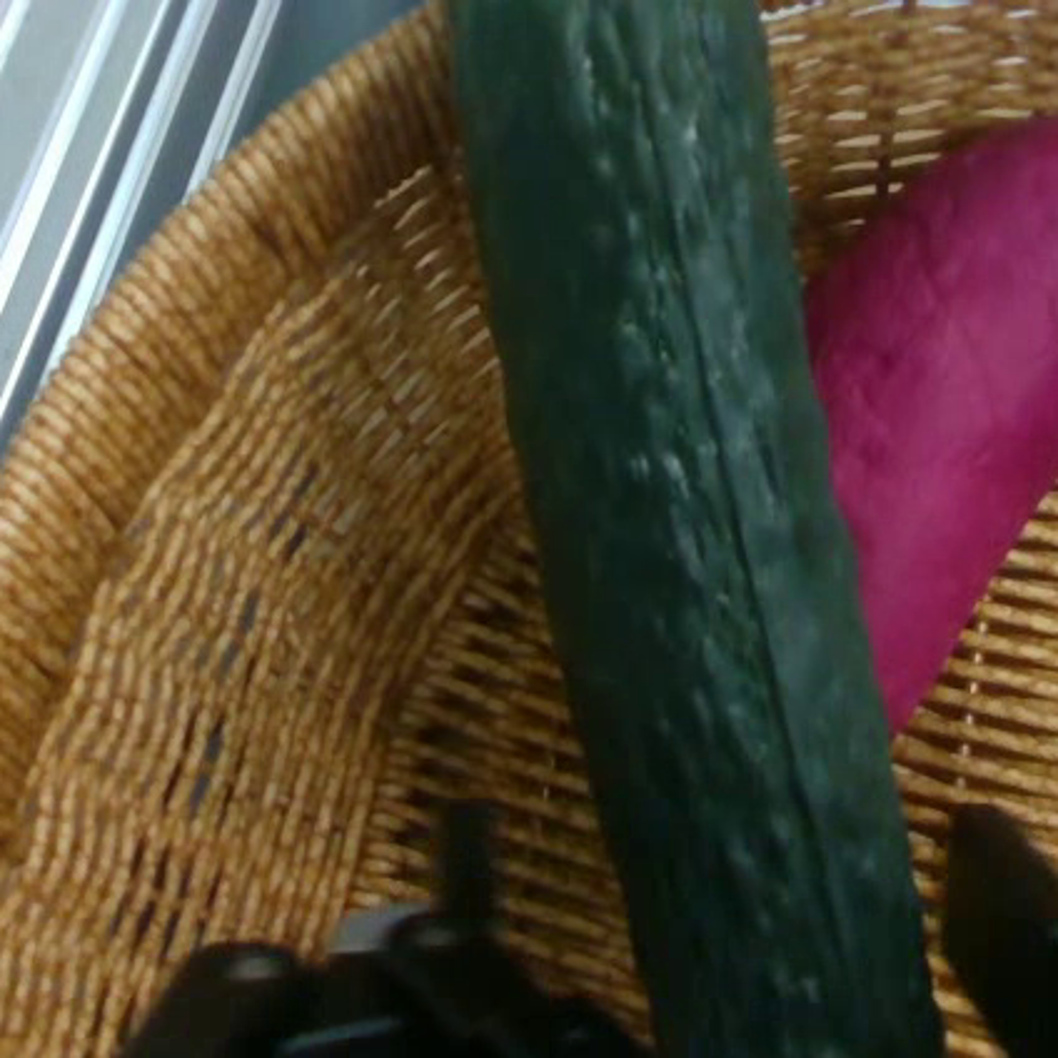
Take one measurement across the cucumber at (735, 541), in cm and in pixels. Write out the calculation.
Real span ≈ 3.7 cm
Edges: (543, 576), (843, 522)
Apparent span = √((843 − 543)² + (576 − 522)²) = 305 px
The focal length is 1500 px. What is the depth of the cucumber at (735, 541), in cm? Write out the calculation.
Distance = focal length × real span / apparent span = 1500 × 3.7 / 305 = 18.2 cm
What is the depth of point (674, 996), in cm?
18.5
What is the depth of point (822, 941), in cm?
17.6
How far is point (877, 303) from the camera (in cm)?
21.7
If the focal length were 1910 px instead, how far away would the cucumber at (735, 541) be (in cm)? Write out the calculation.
Distance = focal length × real span / apparent span = 1910 × 3.7 / 305 = 23.2 cm
